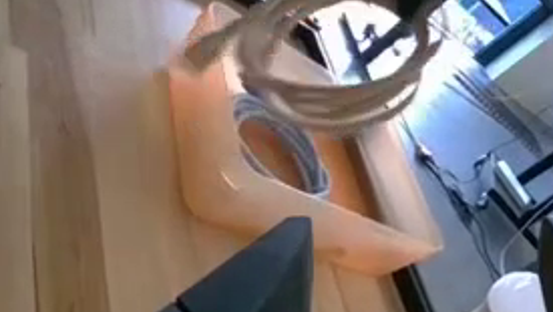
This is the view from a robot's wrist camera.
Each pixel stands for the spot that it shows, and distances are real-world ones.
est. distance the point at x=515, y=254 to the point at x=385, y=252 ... 3033 mm
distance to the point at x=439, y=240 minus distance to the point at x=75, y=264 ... 211 mm
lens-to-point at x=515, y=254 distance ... 3333 mm
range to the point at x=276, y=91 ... 453 mm
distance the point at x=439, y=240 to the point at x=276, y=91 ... 249 mm
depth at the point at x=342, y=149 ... 725 mm
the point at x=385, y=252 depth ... 575 mm
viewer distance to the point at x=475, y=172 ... 3660 mm
